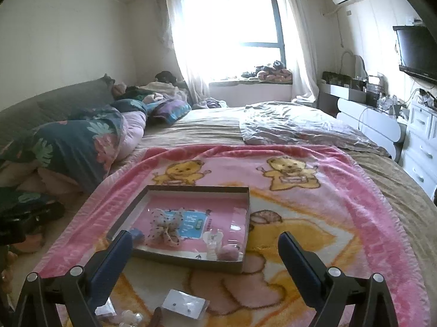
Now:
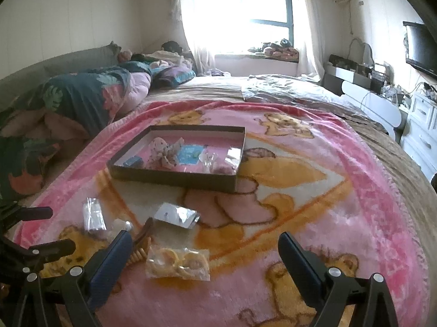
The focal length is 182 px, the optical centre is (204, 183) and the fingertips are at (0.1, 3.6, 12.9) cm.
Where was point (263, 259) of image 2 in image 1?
out of view
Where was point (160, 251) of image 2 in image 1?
out of view
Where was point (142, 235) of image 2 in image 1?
out of view
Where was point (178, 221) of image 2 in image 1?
[187, 311]
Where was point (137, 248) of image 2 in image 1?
out of view
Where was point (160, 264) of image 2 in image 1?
out of view
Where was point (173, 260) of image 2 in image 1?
out of view
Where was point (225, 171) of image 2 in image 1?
[232, 254]
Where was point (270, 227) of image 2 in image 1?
[278, 309]
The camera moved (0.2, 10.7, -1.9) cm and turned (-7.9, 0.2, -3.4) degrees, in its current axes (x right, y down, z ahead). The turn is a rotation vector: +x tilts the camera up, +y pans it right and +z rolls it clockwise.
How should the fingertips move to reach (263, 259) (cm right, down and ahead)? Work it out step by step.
Match in image 1: out of view, so can't triangulate
Estimated depth ≈ 22.3 cm
Right of the camera ≈ 7.9 cm
Down from the camera ≈ 10.4 cm
From the fingertips = (right, down, depth) - fingertips = (7.9, 10.4, 22.3) - (0.1, 3.6, 12.9) = (7.8, 6.8, 9.4) cm
Between the fingers? no
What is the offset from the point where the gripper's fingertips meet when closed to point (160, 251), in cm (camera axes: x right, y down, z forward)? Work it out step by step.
Match in image 1: out of view, so can't triangulate
Estimated depth ≈ 22.6 cm
Right of the camera ≈ -5.9 cm
Down from the camera ≈ 9.2 cm
From the fingertips = (right, down, depth) - fingertips = (-5.9, 9.2, 22.6) - (0.1, 3.6, 12.9) = (-6.0, 5.6, 9.7) cm
Between the fingers? no
